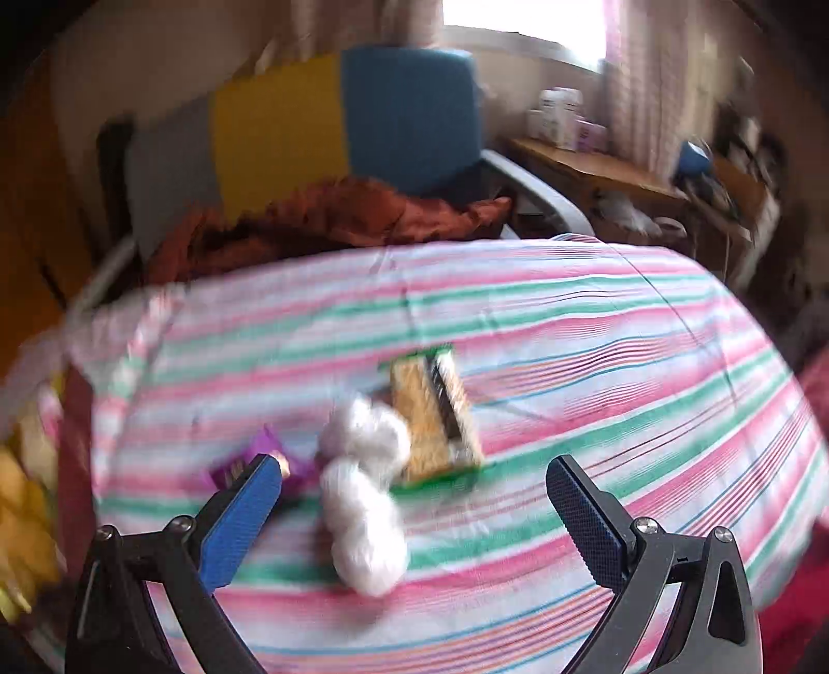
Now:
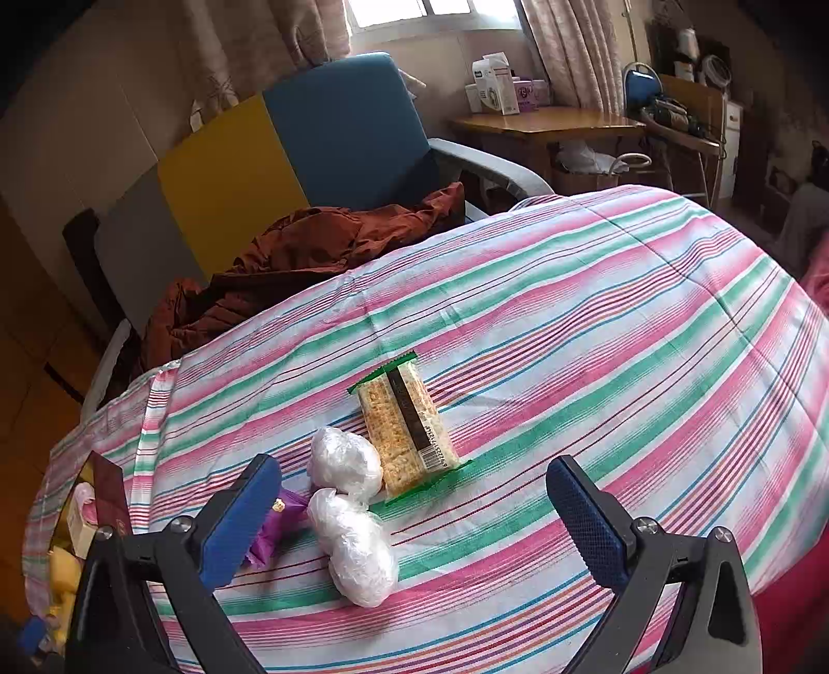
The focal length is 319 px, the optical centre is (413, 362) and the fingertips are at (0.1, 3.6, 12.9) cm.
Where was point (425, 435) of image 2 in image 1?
[457, 428]
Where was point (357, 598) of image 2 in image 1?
[363, 585]
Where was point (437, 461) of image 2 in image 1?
[465, 456]
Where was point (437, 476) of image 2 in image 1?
[461, 471]
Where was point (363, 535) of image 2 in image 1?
[381, 519]
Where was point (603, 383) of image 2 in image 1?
[619, 420]
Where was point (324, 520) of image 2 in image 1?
[341, 497]
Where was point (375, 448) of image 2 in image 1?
[407, 429]
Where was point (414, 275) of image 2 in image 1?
[458, 271]
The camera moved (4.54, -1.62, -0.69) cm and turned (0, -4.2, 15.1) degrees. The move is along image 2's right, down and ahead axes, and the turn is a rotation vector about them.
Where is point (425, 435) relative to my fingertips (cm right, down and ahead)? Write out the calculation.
In image 1: (457, 428)
Lens distortion: small
Corrected for the turn = (457, 428) rotated by (0, 4.2, -15.1) degrees = (497, 412)
Parallax in x = 497 - 425 = 72 px
Pixels from centre = 497 - 413 = 84 px
Depth = (focal length × move right - pixels from centre × move ahead) / parallax = (319 × 4.54 - 84 × (-0.69)) / 72 = (1448.26 - (-57.96)) / 72 = 1506.22 / 72 = 20.9 cm
Right of the camera = (x - centre x) × depth / focal length = (425 - 413) × 20.9 / 319 = 0.8 cm
Down from the camera = (y - centre y) × depth / focal length = (435 - 362) × 20.9 / 319 = 4.8 cm
From the fingertips = (right, down, depth) - fingertips = (0.8, 4.8, 20.9) - (0.1, 3.6, 12.9) = (0.7, 1.2, 8.0) cm
Would closing now pinch that exact spot? no
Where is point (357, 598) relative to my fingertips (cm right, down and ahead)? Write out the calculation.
In image 1: (363, 585)
Lens distortion: too large to triangulate
Estimated depth ≈ 14.2 cm
Right of the camera ≈ -3.1 cm
Down from the camera ≈ 13.3 cm
From the fingertips = (right, down, depth) - fingertips = (-3.1, 13.3, 14.2) - (0.1, 3.6, 12.9) = (-3.2, 9.7, 1.3) cm
Would closing now pinch that exact spot? no
